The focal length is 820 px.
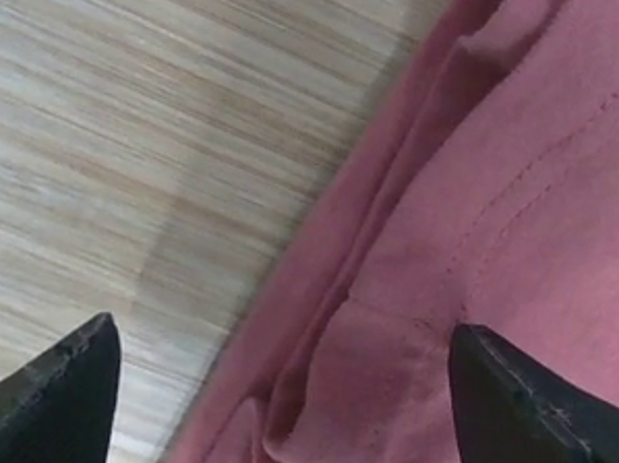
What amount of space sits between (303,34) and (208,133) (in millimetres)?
25

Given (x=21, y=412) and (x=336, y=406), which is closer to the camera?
(x=21, y=412)

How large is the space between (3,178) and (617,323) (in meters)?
0.123

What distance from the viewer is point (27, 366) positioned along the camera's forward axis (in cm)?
11.7

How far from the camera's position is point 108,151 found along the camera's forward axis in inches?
5.93

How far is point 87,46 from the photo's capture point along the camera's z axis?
0.145 meters

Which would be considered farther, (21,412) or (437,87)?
(437,87)

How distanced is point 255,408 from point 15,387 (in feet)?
0.202

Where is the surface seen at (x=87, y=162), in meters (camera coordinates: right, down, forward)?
(-0.041, -0.013, 0.151)

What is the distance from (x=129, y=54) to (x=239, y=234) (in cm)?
3.9

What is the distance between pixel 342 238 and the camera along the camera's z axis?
15.4 cm

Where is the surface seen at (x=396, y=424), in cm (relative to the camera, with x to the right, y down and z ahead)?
(1.7, 3.7, 15.7)

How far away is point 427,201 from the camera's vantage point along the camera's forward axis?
14.6 centimetres

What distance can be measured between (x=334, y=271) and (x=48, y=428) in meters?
0.066

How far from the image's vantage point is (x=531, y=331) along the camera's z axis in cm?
16.3

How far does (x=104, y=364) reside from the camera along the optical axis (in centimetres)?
13.5

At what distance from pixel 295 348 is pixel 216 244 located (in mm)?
25

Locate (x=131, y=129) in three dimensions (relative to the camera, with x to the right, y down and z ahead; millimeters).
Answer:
(-33, -19, 150)

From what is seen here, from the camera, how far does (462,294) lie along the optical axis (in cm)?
15.5

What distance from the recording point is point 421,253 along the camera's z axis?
0.150 metres

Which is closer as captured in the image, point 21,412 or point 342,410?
point 21,412
